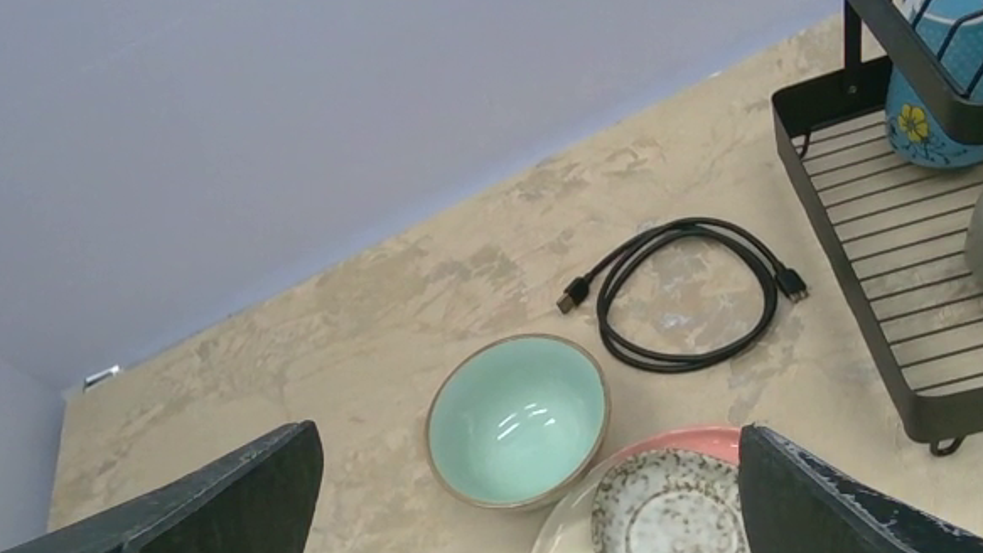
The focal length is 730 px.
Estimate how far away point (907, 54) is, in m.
0.271
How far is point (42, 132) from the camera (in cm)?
54.9
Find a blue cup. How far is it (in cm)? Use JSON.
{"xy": [928, 147], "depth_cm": 49.9}
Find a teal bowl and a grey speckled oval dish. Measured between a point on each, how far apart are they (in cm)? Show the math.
Teal bowl: at (515, 425), depth: about 48.3 cm
Grey speckled oval dish: at (670, 535), depth: about 42.2 cm
Gap across the image: about 10.9 cm
Depth gap = 48.3 - 42.2 = 6.1 cm
Total distance = sqrt(gap across the image^2 + depth gap^2) = sqrt(10.9^2 + 6.1^2) = 12.5 cm
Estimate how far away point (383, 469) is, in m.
0.531
